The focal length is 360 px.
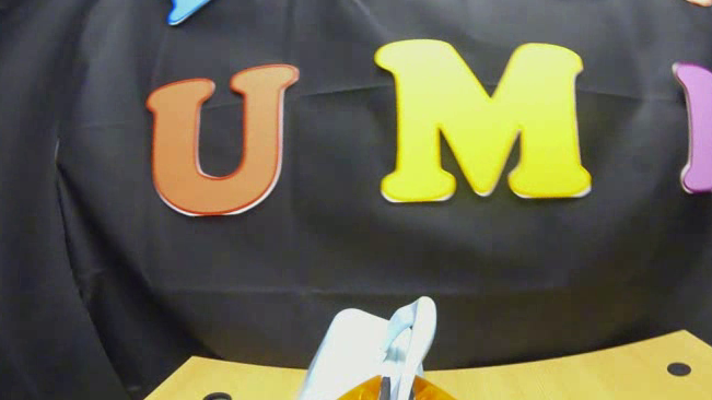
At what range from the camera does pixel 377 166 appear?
544 millimetres

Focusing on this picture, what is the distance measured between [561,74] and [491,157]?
22.0 centimetres

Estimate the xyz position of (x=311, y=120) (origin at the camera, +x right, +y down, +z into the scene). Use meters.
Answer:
(-0.076, -0.150, 0.566)

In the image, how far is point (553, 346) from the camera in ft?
1.666

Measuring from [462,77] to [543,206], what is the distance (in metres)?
0.270

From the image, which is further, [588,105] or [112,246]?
[112,246]

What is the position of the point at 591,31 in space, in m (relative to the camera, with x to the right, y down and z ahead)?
(0.419, -0.379, 0.475)

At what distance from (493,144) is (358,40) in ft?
1.000

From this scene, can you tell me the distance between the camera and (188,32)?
616 mm

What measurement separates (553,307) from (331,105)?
0.542 meters

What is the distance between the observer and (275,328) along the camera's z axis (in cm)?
57.1

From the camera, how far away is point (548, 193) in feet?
1.625

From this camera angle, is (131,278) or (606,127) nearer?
(606,127)

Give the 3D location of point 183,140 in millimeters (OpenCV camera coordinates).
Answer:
(-331, -134, 605)

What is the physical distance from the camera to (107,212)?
0.596 meters

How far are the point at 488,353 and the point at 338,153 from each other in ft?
1.527

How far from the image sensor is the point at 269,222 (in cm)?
57.5

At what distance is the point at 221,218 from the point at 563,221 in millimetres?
582

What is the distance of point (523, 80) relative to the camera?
49.8 centimetres

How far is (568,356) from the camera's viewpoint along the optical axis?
0.485m

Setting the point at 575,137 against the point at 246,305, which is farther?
the point at 246,305
